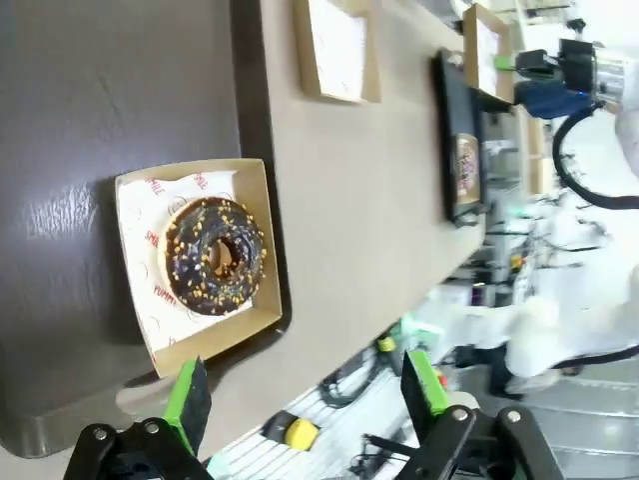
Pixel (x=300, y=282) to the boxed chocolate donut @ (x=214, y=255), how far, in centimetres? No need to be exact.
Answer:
Roughly 15 cm in a straight line.
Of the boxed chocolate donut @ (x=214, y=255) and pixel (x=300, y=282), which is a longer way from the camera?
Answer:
Pixel (x=300, y=282) is further.
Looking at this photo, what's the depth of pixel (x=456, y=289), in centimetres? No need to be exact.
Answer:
That's 233 cm.
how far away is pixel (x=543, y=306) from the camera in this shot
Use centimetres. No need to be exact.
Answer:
I'd say 78 cm.
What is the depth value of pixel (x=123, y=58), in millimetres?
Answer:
Roughly 227 mm.
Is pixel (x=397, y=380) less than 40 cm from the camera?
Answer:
No
